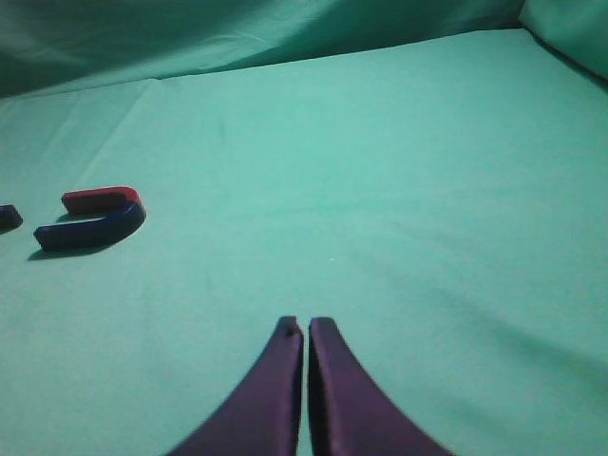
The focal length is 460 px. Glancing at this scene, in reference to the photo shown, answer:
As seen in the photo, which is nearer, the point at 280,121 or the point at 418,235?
the point at 418,235

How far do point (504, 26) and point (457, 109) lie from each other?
216 mm

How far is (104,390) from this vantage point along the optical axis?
264 mm

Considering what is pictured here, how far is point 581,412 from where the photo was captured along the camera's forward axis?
0.218m

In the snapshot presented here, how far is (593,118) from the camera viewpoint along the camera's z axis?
395 mm

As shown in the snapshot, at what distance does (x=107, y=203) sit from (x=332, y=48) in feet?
1.162

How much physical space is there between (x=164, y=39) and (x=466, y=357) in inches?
20.88

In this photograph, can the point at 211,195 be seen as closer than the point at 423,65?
Yes

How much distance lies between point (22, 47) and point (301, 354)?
2.212 ft

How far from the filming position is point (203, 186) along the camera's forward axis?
1.357 ft

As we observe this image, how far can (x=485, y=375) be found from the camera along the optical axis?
0.784 ft

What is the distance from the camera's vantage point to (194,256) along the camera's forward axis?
1.123 feet

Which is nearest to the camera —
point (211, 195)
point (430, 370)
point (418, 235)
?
point (430, 370)

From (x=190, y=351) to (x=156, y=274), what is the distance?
7.9 cm

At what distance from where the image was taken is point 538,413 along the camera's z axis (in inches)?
8.68

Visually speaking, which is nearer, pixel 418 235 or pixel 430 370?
pixel 430 370

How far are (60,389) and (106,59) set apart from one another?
1.562 ft

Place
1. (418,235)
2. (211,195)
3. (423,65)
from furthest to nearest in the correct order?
(423,65), (211,195), (418,235)

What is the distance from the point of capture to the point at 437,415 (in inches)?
8.93

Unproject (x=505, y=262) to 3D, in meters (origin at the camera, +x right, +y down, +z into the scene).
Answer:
(0.125, 0.033, 0.294)

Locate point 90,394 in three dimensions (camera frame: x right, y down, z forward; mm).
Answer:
(-121, 103, 263)

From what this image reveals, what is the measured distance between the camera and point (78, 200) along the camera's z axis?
15.33 inches

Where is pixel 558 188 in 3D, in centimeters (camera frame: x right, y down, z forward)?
(18.1, -1.6, 33.8)
